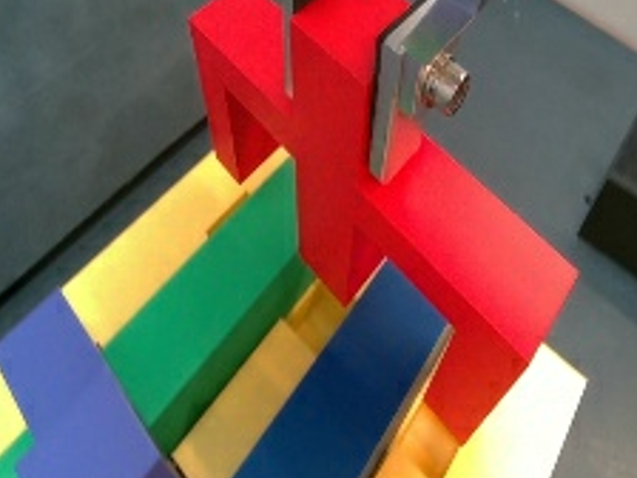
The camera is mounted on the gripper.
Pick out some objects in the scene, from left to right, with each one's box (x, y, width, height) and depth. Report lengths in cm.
1. yellow block: [63, 154, 184, 193], 25.0 cm
2. green block: [105, 162, 208, 290], 19.9 cm

